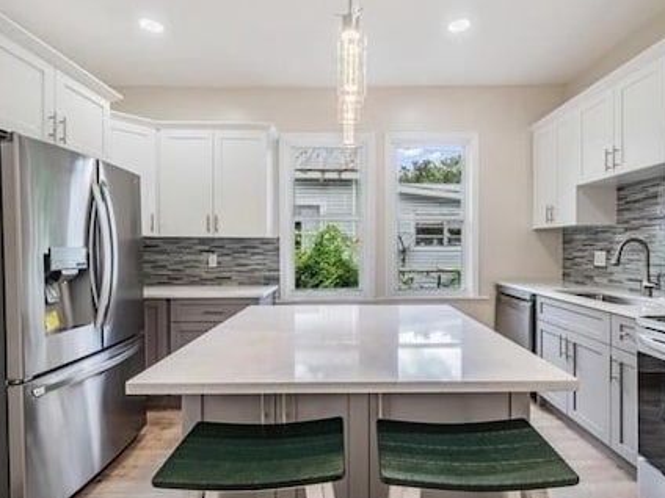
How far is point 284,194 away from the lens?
4386 millimetres

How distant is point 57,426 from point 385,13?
9.11ft

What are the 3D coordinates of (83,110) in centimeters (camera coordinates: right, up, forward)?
(-139, 78, 284)

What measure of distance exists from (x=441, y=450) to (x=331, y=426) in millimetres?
301

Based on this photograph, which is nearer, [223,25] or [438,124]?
[223,25]

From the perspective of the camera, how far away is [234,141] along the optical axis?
4.02m

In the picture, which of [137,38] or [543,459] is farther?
[137,38]

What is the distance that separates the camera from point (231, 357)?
1.50 metres

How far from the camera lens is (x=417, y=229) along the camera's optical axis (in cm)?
444

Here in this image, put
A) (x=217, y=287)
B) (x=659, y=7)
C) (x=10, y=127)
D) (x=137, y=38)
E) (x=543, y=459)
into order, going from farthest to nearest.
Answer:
1. (x=217, y=287)
2. (x=137, y=38)
3. (x=659, y=7)
4. (x=10, y=127)
5. (x=543, y=459)

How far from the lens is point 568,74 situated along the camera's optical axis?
3.98 meters

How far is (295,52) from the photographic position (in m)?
3.57

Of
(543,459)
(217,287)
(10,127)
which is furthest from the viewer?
(217,287)

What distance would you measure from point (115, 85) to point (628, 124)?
3920mm

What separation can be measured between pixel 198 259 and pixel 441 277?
7.07 feet

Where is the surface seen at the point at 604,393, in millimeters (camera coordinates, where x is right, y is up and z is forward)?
(1490, -794, 2654)

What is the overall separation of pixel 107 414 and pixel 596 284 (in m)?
3.46

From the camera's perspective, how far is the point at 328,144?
4378mm

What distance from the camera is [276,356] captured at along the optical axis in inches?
59.4

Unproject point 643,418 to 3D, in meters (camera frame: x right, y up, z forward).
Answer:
(1.36, -0.74, 2.11)

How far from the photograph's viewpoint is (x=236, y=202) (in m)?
4.01

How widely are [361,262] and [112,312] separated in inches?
88.5

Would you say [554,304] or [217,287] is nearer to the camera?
[554,304]
